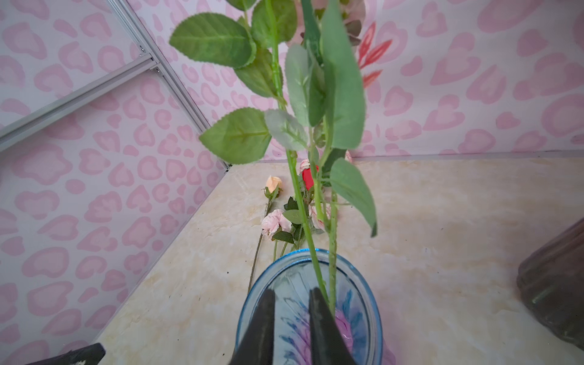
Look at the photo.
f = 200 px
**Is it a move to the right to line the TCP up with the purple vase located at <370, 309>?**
Yes

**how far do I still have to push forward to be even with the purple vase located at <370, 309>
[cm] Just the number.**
1.8

